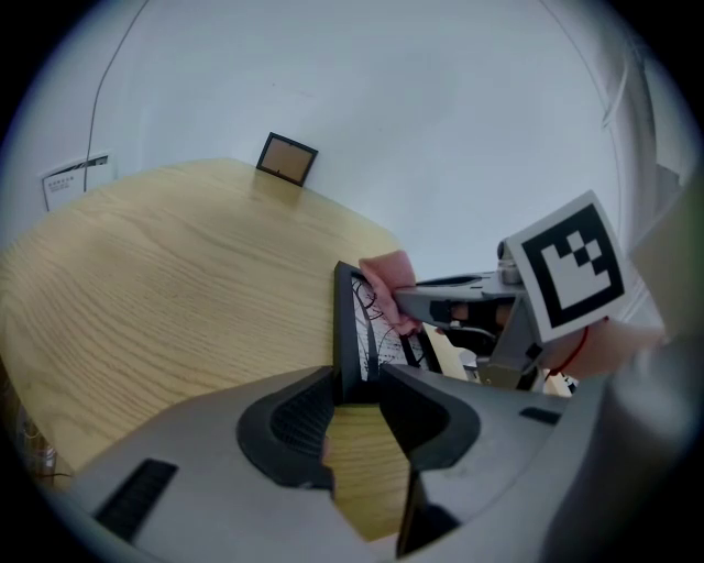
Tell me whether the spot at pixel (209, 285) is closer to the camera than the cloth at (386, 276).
yes
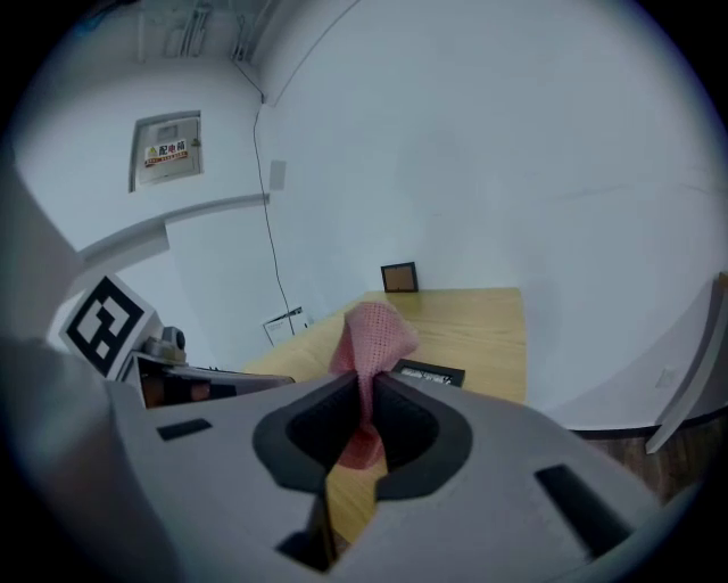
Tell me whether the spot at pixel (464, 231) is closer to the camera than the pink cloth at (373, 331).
no
